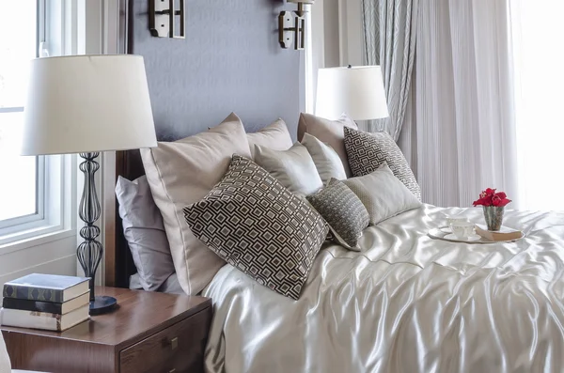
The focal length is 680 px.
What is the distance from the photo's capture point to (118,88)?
201 cm

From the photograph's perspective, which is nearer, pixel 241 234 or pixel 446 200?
pixel 241 234

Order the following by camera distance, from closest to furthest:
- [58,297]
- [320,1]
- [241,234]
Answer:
[58,297], [241,234], [320,1]

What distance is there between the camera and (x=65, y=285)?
1.97 meters

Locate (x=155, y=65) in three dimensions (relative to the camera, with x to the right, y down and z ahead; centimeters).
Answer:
(-52, -50, 282)

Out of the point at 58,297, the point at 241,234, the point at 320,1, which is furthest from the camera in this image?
the point at 320,1

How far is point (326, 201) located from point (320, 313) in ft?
2.14

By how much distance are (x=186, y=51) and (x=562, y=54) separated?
2.92 metres

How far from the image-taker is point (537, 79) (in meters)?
4.80

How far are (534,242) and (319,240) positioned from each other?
89 cm

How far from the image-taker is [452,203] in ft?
16.8

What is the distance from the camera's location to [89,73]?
195 cm

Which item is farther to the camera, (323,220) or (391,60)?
(391,60)

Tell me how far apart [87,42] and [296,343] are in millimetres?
1284

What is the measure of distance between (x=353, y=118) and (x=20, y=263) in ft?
8.12

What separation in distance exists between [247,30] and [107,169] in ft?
4.59

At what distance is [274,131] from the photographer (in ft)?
11.2

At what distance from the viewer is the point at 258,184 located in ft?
8.06

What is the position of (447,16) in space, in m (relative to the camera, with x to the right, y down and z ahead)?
(1.22, -1.26, 5.03)

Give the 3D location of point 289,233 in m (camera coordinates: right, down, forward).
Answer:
(0.03, 0.16, 2.35)

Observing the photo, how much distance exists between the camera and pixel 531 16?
476 cm

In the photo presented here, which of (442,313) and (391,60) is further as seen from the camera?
(391,60)

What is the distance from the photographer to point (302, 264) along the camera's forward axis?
7.54 feet
